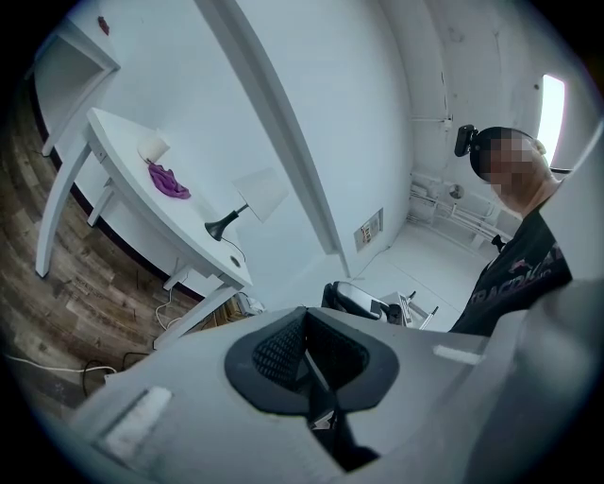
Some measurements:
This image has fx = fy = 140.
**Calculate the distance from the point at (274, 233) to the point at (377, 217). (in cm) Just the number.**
136.2

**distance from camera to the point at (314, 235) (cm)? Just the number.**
144.7

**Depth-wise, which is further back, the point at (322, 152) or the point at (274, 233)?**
point at (274, 233)

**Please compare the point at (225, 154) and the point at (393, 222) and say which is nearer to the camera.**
point at (225, 154)

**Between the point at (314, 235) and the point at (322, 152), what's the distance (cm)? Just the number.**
78.6

